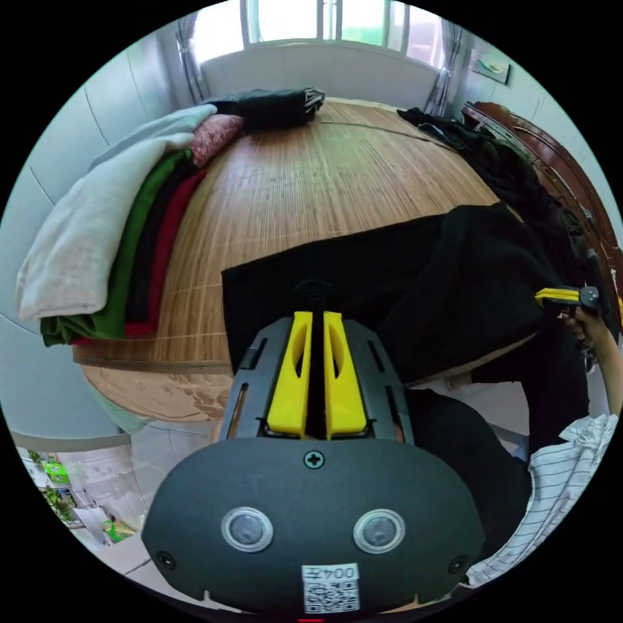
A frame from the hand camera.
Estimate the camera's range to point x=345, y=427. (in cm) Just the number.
6.1

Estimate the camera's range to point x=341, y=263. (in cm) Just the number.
26.1

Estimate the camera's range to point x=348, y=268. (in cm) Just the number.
25.9

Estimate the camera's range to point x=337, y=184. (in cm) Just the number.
35.1

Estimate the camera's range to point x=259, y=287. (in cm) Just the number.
25.1

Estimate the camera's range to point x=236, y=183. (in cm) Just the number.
35.8

